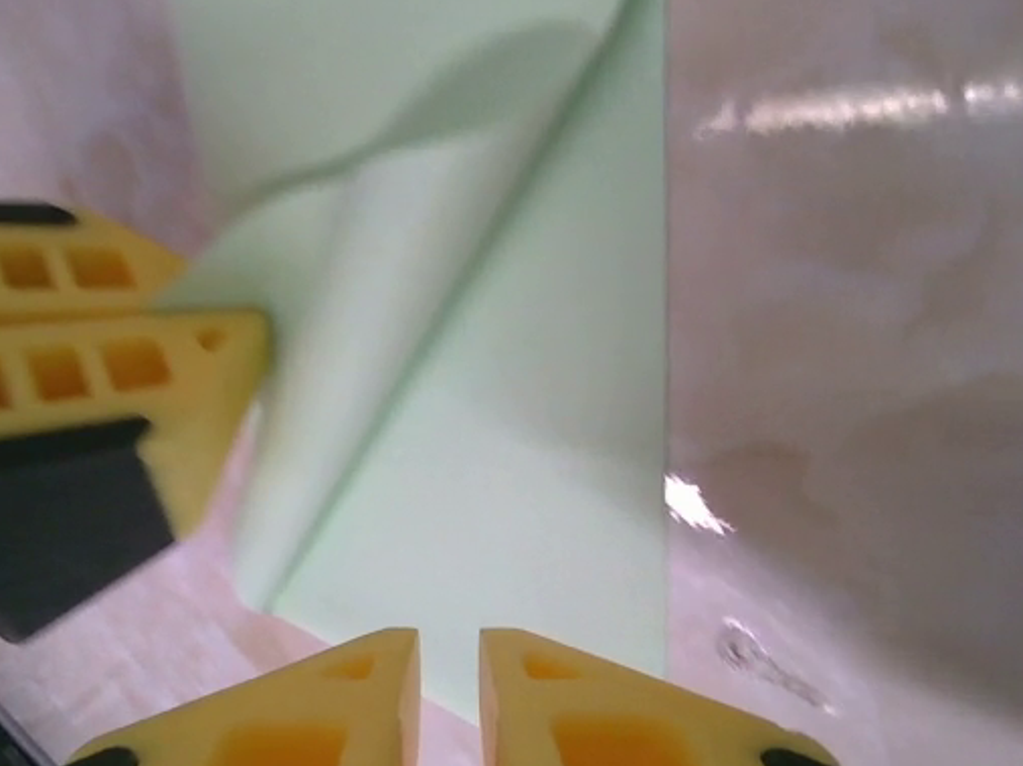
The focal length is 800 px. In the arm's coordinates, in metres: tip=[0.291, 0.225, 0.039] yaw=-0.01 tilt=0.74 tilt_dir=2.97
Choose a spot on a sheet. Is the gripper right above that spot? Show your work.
Sheet: pixel (508, 455)
Going straight down, the gripper lands at: (591, 556)
Error right in the picture: about -0.015 m
Error up in the picture: about 0.012 m
Picture right, in the arm's axes = (cos(yaw), sin(yaw)) = (cos(-0.01), sin(-0.01)) = (1.000, -0.010)
Picture up, in the arm's axes = (-sin(yaw), cos(yaw)) = (0.010, 1.000)
Move = error right * picture right + error up * picture up = -0.015 * (1.000, -0.010) + 0.012 * (0.010, 1.000) = (-0.015, 0.012) m
Target = tip + move = (0.291, 0.225) + (-0.015, 0.012) = (0.276, 0.237) m
Length of the move = sqrt((-0.015)^2 + 0.012^2) = 0.019 m
Lined up (within 0.02 m)? 0.019 < 0.02, so yes
